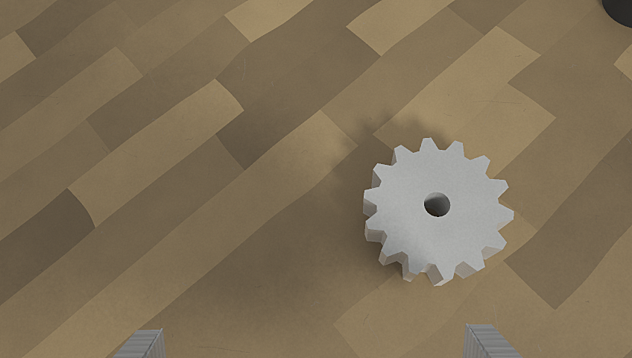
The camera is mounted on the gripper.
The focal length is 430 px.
Can you confirm the jaws are lined up with the spot at pixel x=167, y=192 to within 1.3 inches?
1: Yes 2: No
2
How does the arm need to move the fingertips, in the gripper frame, to reach the gear seen at x=442, y=195?
1: 1.9 inches left / 1.4 inches up / 1.7 inches forward 2: 1.9 inches right / 1.4 inches up / 1.7 inches forward 3: 1.9 inches left / 1.4 inches down / 1.7 inches forward 4: 1.9 inches right / 1.4 inches down / 1.7 inches forward
2
Compute the depth of the spot at pixel x=301, y=271 in camera coordinates.
1: 7.1 inches 2: 3.9 inches 3: 12.7 inches
1
Does the TCP fall short of the spot at pixel x=167, y=192 after 4 inches along its heading?
1: Yes 2: No
2
